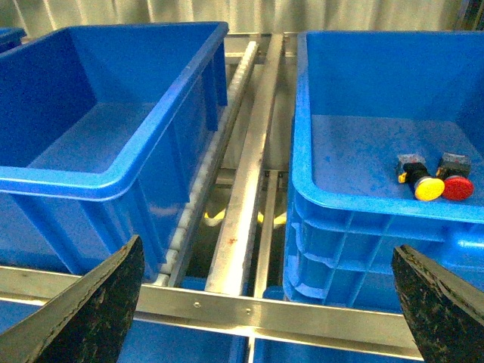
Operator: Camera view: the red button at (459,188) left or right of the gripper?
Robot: right
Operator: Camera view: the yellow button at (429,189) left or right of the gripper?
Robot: right
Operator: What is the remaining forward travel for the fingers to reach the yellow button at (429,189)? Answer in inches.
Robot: 11.4 in
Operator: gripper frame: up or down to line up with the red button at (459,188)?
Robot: down
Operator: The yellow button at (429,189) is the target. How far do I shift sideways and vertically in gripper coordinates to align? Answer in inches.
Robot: 10.1 in right; 5.8 in down
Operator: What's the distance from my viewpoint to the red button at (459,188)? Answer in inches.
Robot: 16.4 in
